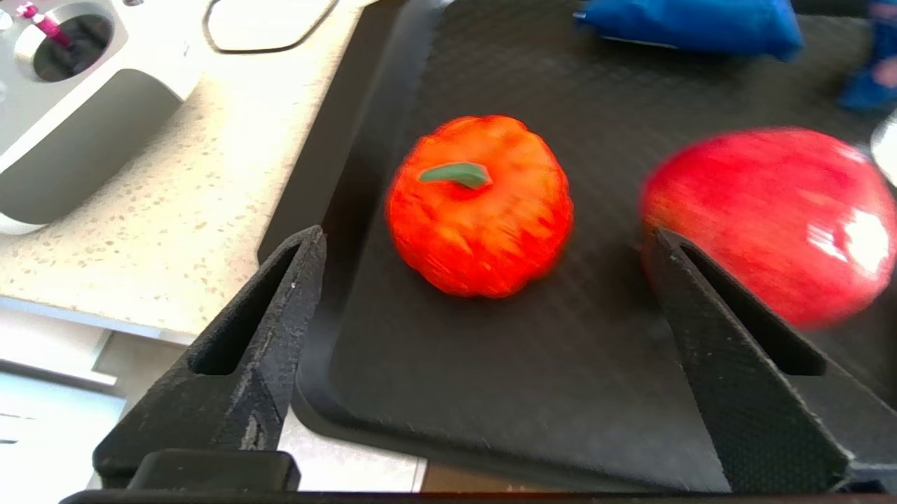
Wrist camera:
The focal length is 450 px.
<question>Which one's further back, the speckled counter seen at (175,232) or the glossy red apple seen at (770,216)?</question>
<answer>The speckled counter</answer>
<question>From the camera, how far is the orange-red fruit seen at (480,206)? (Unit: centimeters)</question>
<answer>18.0 centimeters</answer>
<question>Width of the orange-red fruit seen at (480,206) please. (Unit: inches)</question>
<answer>3.1 inches</answer>
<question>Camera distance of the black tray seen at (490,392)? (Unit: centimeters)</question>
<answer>20.6 centimeters</answer>
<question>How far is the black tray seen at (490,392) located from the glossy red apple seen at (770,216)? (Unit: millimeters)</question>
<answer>130 millimeters</answer>
